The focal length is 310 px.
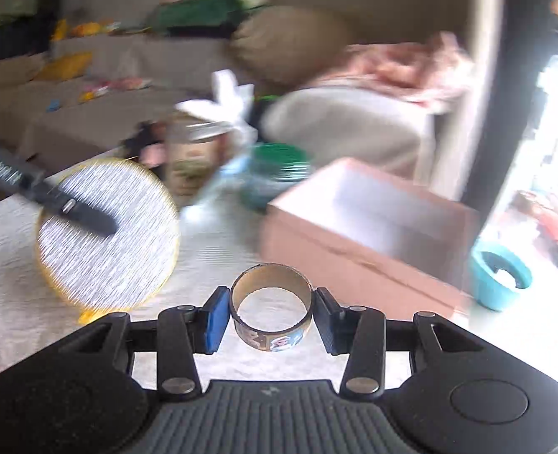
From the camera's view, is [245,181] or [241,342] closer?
[241,342]

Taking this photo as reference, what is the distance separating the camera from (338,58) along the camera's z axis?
69.8 cm

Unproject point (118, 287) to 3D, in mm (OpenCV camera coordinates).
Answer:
(-92, 36, 161)

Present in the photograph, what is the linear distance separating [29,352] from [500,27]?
3.557 ft

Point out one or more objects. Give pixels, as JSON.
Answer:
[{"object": "cardboard tape ring", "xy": [271, 314]}, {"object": "blue bowl", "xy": [500, 275]}]

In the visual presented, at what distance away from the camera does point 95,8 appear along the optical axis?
1.470 metres

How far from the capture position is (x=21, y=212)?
1.030 ft

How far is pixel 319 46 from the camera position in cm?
95.7

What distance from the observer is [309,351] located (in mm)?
244

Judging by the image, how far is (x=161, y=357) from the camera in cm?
6.5

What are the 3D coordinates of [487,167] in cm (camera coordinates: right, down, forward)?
(69.5, -19.4, 85.4)

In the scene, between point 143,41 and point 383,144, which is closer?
point 383,144

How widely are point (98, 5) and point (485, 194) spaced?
2.449 m

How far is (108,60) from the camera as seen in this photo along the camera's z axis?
136.8 cm

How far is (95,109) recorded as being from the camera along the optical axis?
94.3cm

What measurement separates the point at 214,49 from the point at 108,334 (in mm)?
1330

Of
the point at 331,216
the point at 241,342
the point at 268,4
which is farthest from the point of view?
the point at 268,4

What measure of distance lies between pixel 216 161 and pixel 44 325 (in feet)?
0.991
